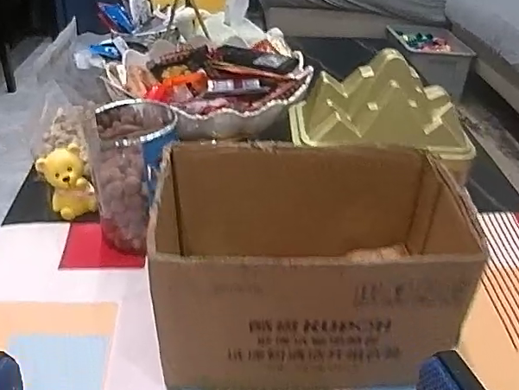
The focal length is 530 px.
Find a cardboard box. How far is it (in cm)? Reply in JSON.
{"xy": [261, 299], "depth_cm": 35.2}
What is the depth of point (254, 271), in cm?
33.6
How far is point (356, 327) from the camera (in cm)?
36.6
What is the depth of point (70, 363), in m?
0.452
